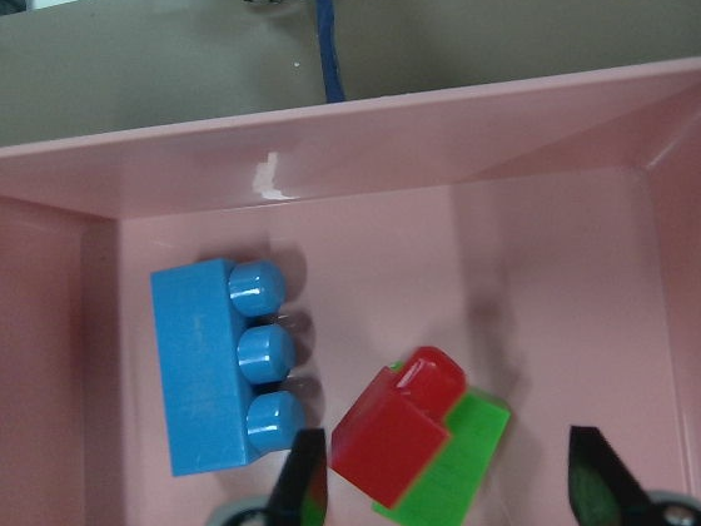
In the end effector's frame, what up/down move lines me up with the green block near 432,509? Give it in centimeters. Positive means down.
6.1
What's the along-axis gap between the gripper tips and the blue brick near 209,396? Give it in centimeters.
10.4
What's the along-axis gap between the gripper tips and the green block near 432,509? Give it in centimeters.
8.1
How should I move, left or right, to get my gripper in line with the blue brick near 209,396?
left
